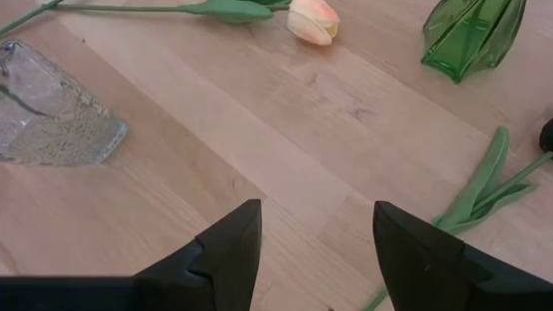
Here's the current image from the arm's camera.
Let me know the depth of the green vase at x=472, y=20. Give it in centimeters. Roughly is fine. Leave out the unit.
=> 21
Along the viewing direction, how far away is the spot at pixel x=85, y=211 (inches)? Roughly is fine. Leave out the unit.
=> 11
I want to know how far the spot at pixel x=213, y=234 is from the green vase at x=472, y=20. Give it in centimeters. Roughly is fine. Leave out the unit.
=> 22
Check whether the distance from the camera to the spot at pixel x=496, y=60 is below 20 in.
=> yes
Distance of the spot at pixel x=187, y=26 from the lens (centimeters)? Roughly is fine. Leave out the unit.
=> 31
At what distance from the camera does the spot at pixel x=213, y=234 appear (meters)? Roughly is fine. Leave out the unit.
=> 0.08
